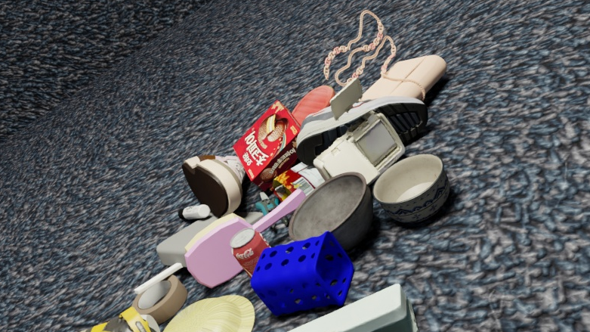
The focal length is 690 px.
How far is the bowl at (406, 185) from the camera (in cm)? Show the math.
Edge pixels: (372, 189), (450, 188)
True size parallel to the image plane ≈ 11.7 cm
Size in pixels = sqrt((450 - 372)^2 + (189 - 188)^2) = 78 px
Distance = focal length * true size / size in pixels = 690 * 11.7 / 78 = 103.5 cm
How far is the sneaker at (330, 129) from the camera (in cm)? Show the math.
Edge pixels: (296, 141), (427, 112)
True size parallel to the image plane ≈ 23.9 cm
Size in pixels = sqrt((427 - 296)^2 + (141 - 112)^2) = 134 px
Distance = focal length * true size / size in pixels = 690 * 23.9 / 134 = 123.1 cm
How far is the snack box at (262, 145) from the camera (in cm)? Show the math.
Edge pixels: (299, 123), (247, 175)
True size parallel to the image plane ≈ 14.4 cm
Size in pixels = sqrt((299 - 247)^2 + (175 - 123)^2) = 74 px
Distance = focal length * true size / size in pixels = 690 * 14.4 / 74 = 134.3 cm
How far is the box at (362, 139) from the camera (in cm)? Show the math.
Edge pixels: (332, 98), (386, 170)
True size parallel to the image plane ≈ 14.5 cm
Size in pixels = sqrt((386 - 332)^2 + (170 - 98)^2) = 90 px
Distance = focal length * true size / size in pixels = 690 * 14.5 / 90 = 111.2 cm
